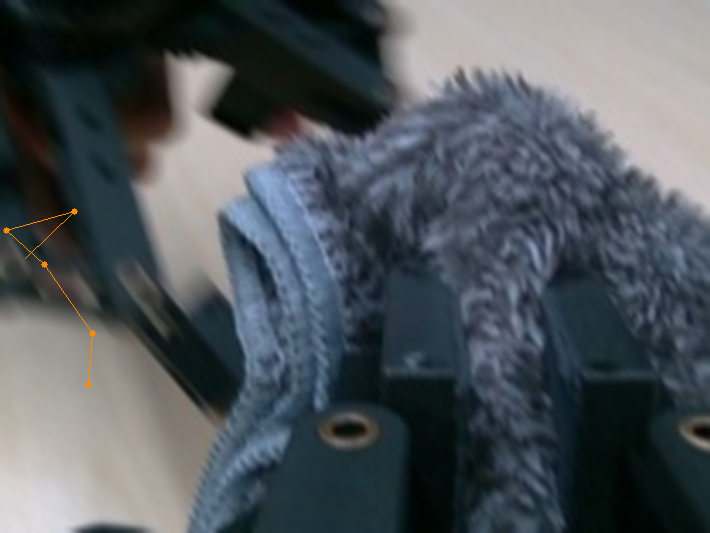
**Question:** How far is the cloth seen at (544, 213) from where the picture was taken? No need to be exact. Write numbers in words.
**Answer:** four inches

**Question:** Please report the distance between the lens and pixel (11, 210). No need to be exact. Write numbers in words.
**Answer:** six inches

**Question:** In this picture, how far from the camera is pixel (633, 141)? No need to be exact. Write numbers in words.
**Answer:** sixteen inches

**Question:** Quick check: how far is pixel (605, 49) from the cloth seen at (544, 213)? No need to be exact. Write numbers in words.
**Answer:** eighteen inches

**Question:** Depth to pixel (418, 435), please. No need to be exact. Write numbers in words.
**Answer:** three inches

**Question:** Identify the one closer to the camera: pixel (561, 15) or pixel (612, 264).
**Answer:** pixel (612, 264)

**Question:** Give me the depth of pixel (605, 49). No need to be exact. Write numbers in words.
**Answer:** twenty inches

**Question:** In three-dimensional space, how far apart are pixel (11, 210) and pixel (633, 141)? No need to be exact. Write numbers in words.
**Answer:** fourteen inches

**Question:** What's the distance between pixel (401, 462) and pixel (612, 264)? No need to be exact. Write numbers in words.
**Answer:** two inches

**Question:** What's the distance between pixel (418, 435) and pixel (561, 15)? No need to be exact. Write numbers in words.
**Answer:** twenty-one inches

